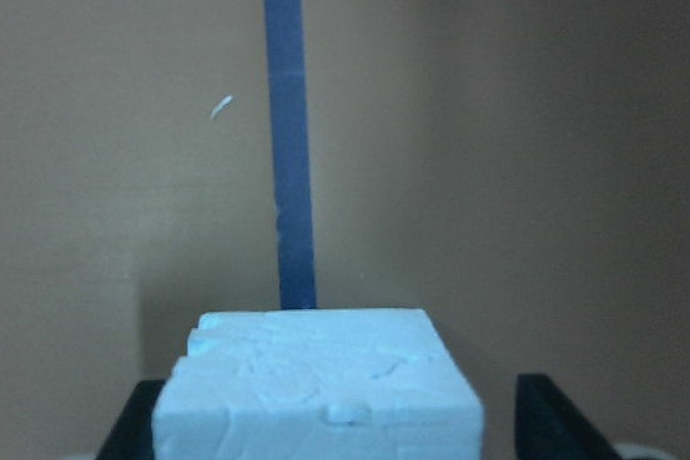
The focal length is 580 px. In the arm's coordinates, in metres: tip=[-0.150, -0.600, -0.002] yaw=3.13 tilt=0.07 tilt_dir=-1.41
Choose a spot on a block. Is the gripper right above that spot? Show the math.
Block: pixel (347, 394)
Going straight down, the gripper lands at: (338, 388)
Gap right in the picture ≈ -0.001 m
Gap up in the picture ≈ 0.021 m
Picture right, in the arm's axes = (cos(yaw), sin(yaw)) = (cos(3.13), sin(3.13)) = (-1.000, 0.012)
Picture up, in the arm's axes = (-sin(yaw), cos(yaw)) = (-0.012, -1.000)
Move = gap right × picture right + gap up × picture up = -0.001 × (-1.000, 0.012) + 0.021 × (-0.012, -1.000) = (0.001, -0.021) m
New position = tip + move = (-0.150, -0.600) + (0.001, -0.021) = (-0.149, -0.621) m
Distance to move = √(0.001² + (-0.021)²) = 0.021 m
Lined up (within 0.02 m)? 0.021 ≥ 0.02, so no
